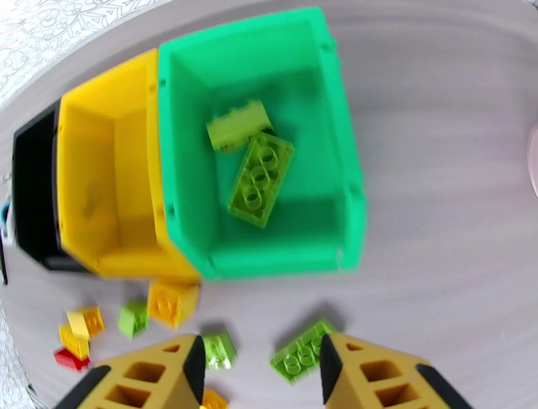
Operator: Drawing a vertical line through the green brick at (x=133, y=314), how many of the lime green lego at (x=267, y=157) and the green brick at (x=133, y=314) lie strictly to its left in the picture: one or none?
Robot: None.
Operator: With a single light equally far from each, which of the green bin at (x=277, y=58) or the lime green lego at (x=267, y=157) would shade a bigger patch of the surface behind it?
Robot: The green bin.
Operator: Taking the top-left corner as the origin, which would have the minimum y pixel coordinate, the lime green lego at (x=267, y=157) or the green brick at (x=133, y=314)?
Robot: The lime green lego.
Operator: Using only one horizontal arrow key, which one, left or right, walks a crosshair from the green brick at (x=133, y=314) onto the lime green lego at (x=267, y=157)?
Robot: Right.
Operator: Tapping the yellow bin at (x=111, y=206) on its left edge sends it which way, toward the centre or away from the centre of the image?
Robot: Toward the centre.
